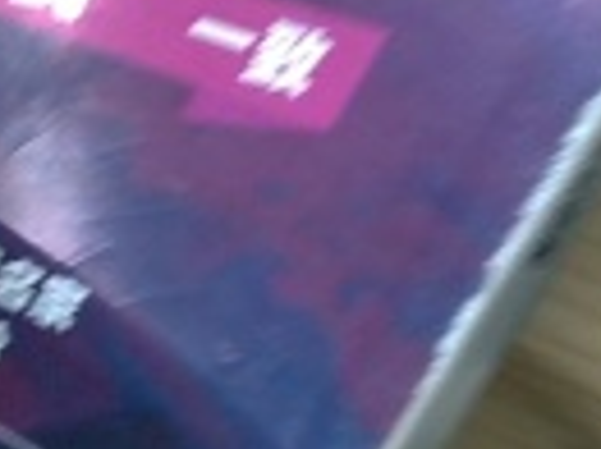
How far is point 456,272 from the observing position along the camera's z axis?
0.10 m

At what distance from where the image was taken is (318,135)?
10.4cm

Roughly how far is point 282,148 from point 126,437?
0.04 m

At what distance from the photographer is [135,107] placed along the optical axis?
10.5cm

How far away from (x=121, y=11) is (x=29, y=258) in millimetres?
29

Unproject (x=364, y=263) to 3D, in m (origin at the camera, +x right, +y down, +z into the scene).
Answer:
(0.006, 0.004, 0.104)

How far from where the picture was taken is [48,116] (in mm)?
105

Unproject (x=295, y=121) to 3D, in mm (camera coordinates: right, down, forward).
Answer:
(-1, -11, 104)

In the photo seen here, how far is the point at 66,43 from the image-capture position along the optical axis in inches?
4.11

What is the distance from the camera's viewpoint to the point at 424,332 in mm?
105

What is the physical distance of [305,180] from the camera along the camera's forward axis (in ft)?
0.34

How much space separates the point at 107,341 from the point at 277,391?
0.02m

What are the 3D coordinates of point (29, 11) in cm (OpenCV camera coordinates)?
(-2.9, -2.3, 10.4)

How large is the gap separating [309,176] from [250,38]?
16 mm

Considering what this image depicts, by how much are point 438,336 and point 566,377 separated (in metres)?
0.04

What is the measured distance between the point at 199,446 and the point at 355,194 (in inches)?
1.22

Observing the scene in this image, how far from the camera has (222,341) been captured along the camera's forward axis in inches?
4.16

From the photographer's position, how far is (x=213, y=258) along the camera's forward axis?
4.15 inches
